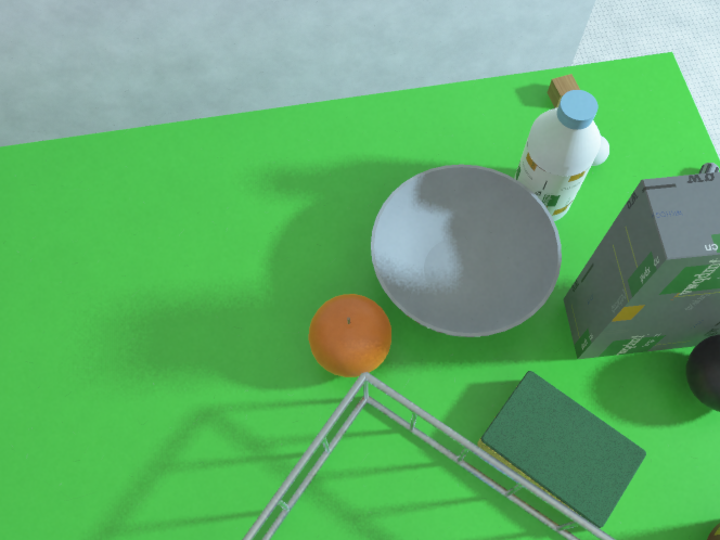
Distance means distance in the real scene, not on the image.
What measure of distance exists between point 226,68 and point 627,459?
71.1 centimetres

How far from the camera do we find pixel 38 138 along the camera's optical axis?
1044mm

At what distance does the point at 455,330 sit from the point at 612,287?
0.141 meters

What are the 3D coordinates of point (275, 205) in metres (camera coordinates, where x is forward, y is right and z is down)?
(0.702, -0.082, -0.063)

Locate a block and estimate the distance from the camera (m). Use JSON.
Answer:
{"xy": [561, 88], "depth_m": 0.725}

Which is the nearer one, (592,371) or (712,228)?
(712,228)

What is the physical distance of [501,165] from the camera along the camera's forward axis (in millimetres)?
715

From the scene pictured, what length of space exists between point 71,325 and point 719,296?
54.5 cm

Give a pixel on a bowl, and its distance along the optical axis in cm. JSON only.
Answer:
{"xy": [465, 251], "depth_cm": 67.3}

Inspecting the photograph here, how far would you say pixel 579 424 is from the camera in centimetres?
57.9

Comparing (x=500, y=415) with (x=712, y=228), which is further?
(x=500, y=415)

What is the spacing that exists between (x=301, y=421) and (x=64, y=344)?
0.743ft

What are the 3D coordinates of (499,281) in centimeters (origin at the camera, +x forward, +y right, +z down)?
(65.9, 13.0, 1.1)

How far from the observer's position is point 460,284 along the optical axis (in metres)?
0.659

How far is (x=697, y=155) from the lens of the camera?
71.6 cm

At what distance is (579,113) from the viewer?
562mm

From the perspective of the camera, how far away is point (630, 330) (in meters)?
0.566

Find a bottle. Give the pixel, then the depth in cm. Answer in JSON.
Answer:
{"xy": [561, 152], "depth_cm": 58.8}

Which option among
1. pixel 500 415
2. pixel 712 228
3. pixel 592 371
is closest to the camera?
pixel 712 228

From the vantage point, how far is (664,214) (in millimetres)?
448
